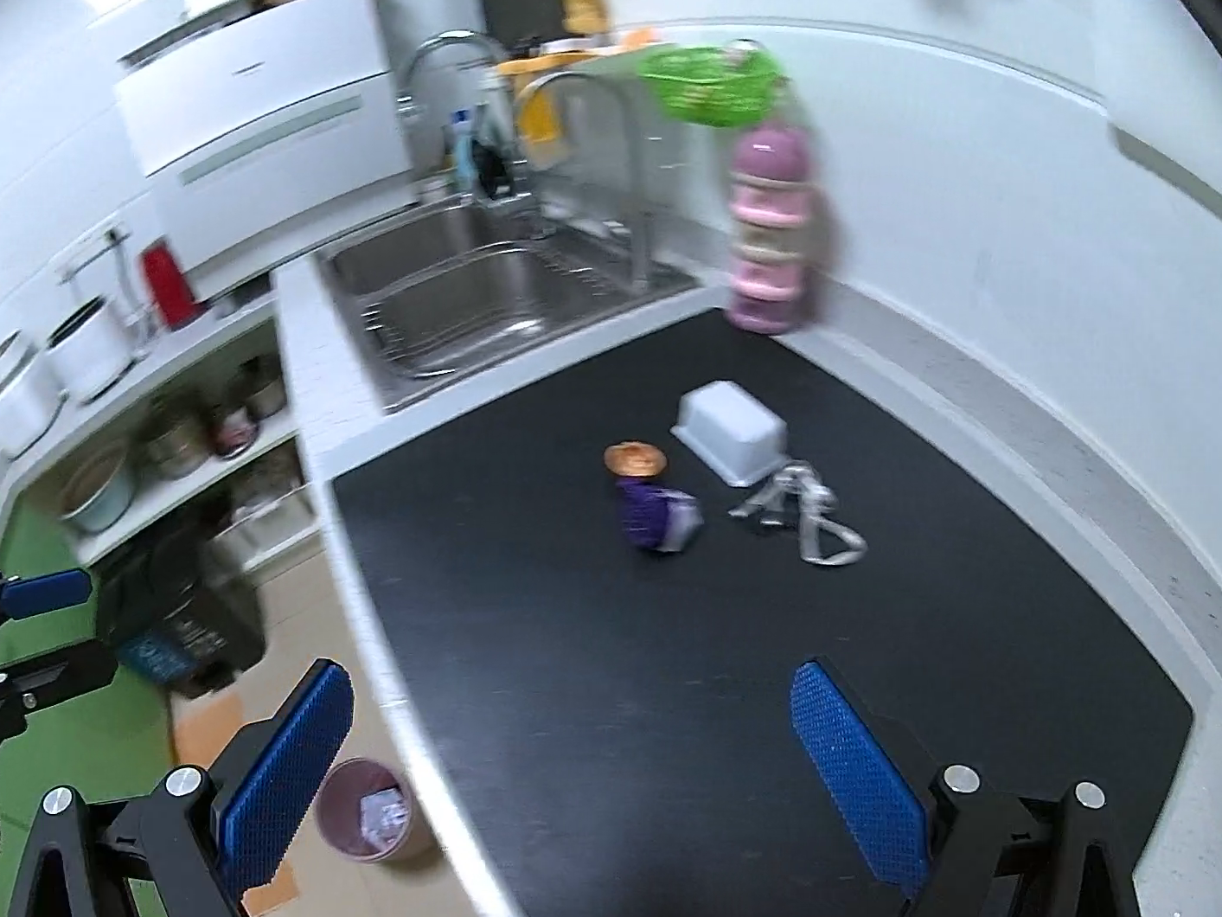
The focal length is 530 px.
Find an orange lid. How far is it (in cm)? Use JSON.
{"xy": [636, 458], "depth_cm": 39.0}
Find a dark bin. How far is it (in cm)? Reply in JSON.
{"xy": [179, 615], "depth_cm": 102.1}
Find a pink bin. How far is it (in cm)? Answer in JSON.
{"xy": [371, 810], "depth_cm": 94.2}
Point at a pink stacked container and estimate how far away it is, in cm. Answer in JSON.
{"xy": [767, 235], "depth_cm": 42.4}
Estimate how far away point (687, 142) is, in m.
0.534
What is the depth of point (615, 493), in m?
0.385
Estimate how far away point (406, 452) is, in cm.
44.7
